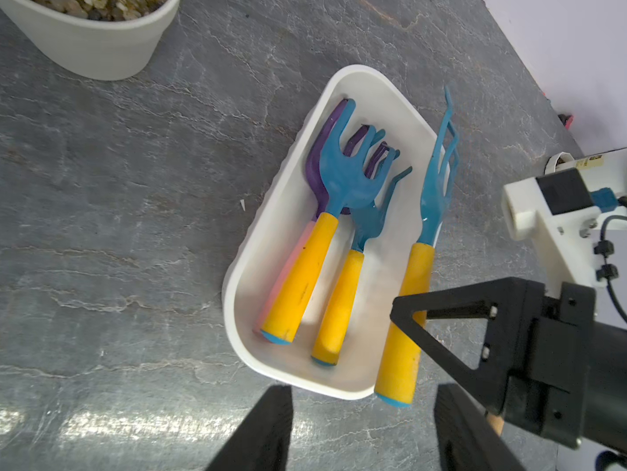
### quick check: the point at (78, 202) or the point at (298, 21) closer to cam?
the point at (78, 202)

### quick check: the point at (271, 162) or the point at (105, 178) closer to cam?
the point at (105, 178)

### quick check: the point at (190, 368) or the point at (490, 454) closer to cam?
the point at (490, 454)

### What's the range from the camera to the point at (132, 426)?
23cm

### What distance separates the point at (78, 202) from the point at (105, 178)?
2cm

